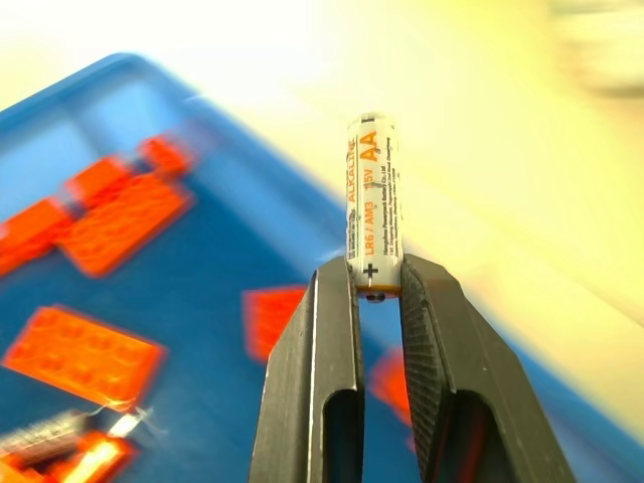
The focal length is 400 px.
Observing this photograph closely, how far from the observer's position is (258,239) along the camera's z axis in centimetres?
21.2

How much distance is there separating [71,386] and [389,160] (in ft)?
0.537

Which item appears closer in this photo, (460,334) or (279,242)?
(460,334)

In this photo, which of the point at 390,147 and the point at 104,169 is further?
the point at 104,169

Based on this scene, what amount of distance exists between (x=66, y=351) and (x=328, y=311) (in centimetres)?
16.1

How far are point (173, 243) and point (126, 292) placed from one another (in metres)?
0.035

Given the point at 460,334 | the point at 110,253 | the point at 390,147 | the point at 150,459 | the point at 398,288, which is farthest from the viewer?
the point at 110,253

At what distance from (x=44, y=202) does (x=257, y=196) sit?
0.115 meters

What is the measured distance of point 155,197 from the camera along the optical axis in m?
0.222

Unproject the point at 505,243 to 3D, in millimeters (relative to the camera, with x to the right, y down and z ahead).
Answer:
(103, 1, 216)

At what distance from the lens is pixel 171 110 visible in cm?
22.5

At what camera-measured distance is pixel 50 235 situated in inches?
8.17

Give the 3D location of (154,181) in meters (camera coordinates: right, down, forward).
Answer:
(-0.094, -0.034, 0.229)

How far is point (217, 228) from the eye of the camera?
0.218 meters

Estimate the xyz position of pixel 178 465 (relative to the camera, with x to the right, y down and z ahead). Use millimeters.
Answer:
(-57, 92, 161)

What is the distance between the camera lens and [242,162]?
0.199 meters

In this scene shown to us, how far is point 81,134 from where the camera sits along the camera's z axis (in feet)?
0.696

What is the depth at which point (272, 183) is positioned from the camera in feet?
0.620

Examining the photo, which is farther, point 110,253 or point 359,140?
point 110,253

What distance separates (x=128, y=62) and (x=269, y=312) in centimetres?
15.5

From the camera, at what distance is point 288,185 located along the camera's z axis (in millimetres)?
178

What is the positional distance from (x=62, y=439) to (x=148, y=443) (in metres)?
0.032

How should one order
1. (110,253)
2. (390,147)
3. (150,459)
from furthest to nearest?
(110,253)
(150,459)
(390,147)
